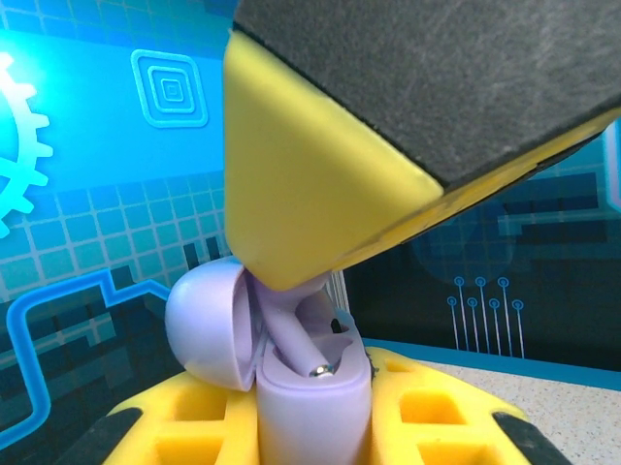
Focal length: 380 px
What's the minimum gripper opening that fits around the lid? Give it in mm. Roughly is fine. Don't use digits.
Answer: seventeen millimetres
So how far away from us is the lilac charging case in this picture? Give it in mm. Roughly is fine. Don't use digits.
Answer: fifty-six millimetres
how far away is the lid from the camera in this shot
Give it in mm. Roughly is fine. Don't use digits.
Answer: fifty-eight millimetres
